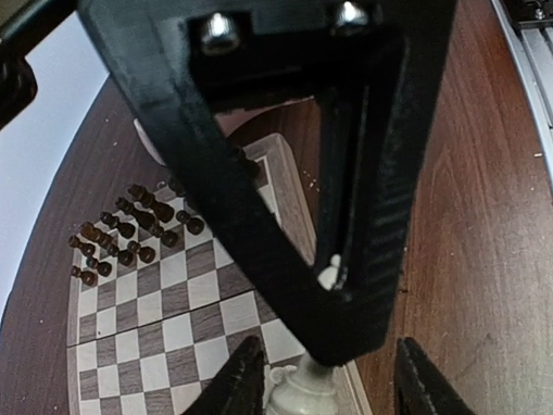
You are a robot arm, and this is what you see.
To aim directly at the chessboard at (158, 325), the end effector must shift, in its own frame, down.
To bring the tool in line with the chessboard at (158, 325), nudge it left.
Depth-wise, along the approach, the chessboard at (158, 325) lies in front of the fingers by 12 cm.
